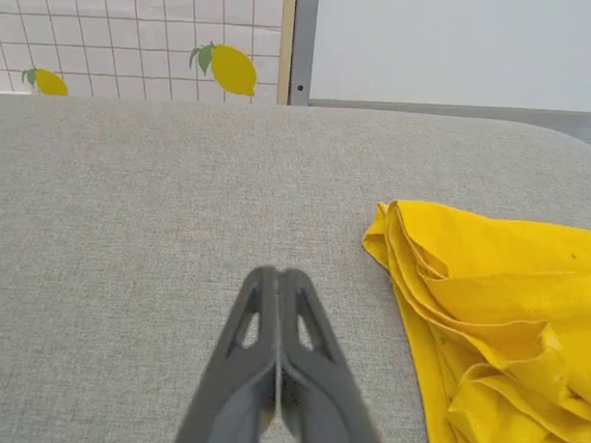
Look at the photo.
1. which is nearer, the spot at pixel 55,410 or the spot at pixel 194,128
The spot at pixel 55,410
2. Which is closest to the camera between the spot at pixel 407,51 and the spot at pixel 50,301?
The spot at pixel 50,301
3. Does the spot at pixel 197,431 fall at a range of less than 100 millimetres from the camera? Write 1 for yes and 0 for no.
1
